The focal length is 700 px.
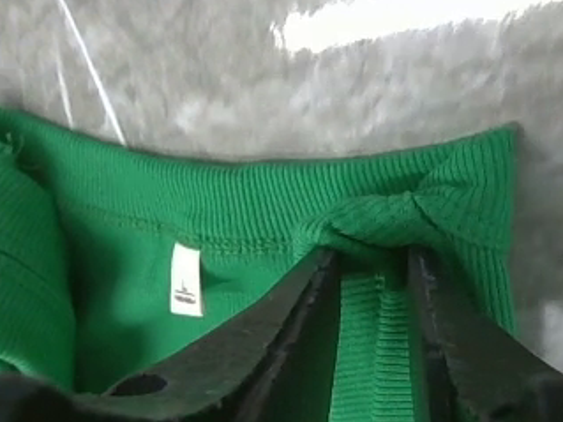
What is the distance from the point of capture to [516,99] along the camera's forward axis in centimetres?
12.8

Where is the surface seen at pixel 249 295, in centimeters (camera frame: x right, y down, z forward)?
(-0.8, 2.2, 18.6)

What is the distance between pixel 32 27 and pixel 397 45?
0.367 feet

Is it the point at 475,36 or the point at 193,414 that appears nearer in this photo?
the point at 193,414

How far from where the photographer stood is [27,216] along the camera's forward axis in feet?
0.704

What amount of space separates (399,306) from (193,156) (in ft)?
0.221

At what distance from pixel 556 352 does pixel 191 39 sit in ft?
0.364

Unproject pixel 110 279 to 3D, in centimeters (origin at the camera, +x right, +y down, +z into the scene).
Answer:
(-5.0, 2.0, 21.8)

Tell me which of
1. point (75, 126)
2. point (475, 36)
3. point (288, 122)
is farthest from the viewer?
point (75, 126)

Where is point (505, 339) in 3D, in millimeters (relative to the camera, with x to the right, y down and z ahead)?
(29, 17, 88)

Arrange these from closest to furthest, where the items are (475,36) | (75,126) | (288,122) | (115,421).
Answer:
1. (115,421)
2. (475,36)
3. (288,122)
4. (75,126)

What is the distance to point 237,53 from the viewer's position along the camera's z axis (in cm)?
16.4

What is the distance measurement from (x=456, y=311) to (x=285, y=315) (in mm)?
25

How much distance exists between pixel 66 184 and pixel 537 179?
140 millimetres

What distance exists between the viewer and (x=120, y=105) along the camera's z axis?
0.631 feet

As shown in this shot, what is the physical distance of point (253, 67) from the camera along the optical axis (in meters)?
0.162

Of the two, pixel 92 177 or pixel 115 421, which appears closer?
pixel 115 421

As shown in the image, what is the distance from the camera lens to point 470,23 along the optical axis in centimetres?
12.8

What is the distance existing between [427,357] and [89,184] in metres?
0.141

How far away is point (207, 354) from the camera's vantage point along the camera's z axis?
9.0 cm

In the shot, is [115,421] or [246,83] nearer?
[115,421]

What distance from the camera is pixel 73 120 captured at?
0.675ft

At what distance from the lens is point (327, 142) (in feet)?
0.519
